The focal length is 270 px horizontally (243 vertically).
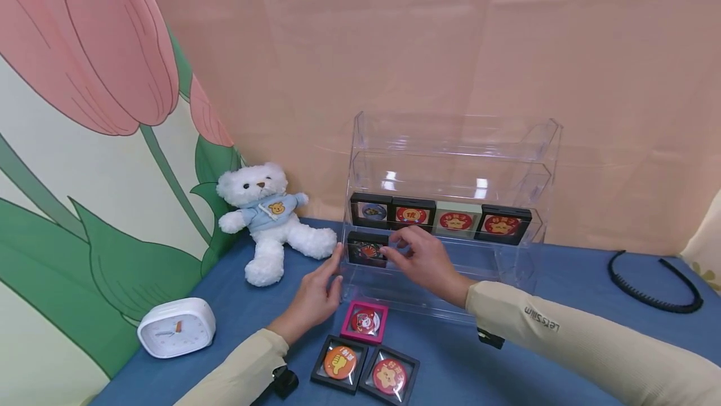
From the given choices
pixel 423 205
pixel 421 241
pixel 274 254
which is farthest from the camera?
pixel 274 254

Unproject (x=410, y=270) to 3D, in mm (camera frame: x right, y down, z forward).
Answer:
(67, 112, 396)

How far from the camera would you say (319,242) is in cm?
58.8

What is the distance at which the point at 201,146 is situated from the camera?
558 millimetres

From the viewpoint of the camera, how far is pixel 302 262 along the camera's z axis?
603 mm

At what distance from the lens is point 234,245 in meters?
0.653

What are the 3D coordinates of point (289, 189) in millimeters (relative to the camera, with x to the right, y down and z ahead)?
(-203, -38, 716)

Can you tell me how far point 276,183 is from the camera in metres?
0.619

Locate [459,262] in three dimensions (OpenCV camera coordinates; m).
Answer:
(0.206, 0.143, 0.580)

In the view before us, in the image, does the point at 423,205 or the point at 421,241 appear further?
the point at 423,205

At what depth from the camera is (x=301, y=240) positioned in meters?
0.608

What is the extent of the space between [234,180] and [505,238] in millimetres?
555

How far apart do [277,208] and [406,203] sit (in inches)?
12.37

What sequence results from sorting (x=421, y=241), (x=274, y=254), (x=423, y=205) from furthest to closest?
(x=274, y=254) > (x=423, y=205) > (x=421, y=241)

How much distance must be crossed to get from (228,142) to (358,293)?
1.556ft

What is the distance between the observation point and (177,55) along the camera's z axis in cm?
47.8

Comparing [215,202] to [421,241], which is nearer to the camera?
[421,241]

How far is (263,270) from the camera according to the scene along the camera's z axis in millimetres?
514

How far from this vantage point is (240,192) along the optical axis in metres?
0.585

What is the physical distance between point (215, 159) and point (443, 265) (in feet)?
1.750

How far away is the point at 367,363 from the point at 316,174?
457mm

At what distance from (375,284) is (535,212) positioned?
1.115ft
